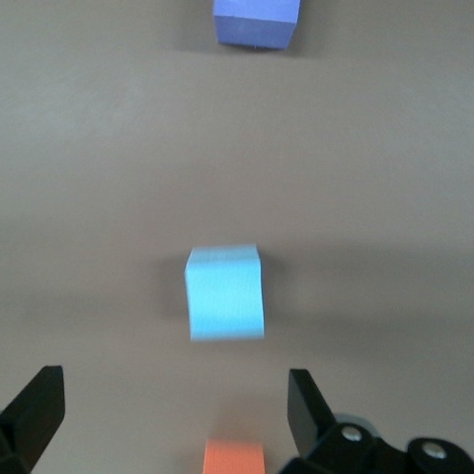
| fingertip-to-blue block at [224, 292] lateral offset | right by 28 mm |
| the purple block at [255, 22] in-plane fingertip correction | right by 48 mm, then up by 201 mm |
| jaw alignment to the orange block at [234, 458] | right by 42 mm, then down by 184 mm |
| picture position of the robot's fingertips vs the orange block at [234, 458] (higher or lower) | higher |
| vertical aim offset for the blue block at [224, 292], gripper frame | up by 1 mm |
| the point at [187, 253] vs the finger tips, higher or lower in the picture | higher |
